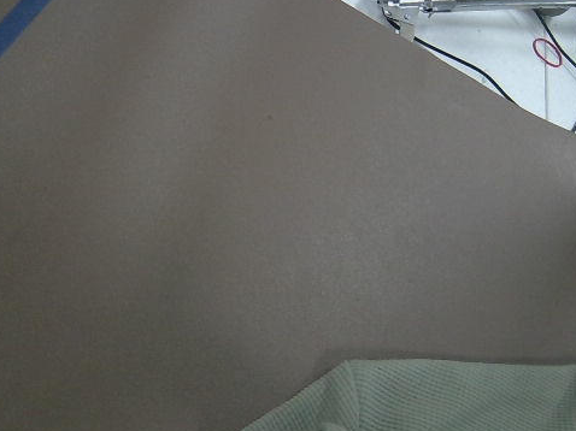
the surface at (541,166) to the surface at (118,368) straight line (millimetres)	284
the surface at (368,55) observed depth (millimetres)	333
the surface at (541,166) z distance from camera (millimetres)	357
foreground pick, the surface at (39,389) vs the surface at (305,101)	surface at (39,389)
